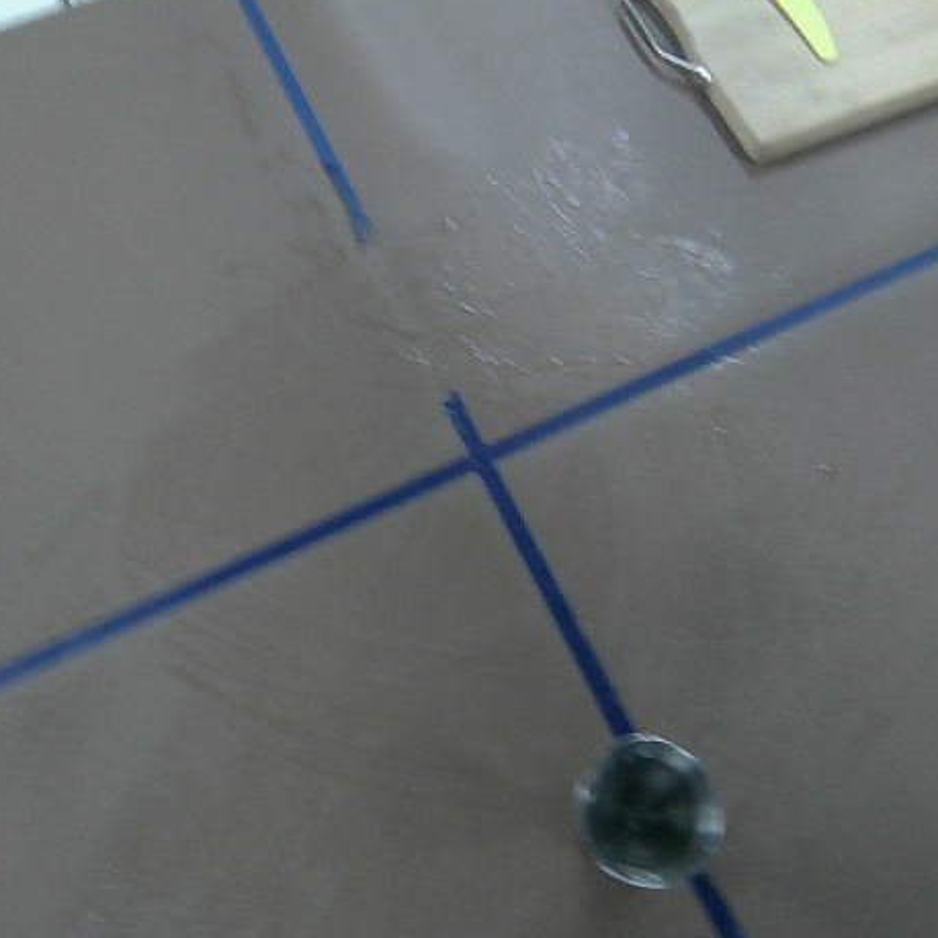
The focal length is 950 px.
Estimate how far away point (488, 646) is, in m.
0.46
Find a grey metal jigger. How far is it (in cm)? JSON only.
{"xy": [650, 820], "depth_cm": 34.1}
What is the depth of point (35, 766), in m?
0.43
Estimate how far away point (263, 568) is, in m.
0.47
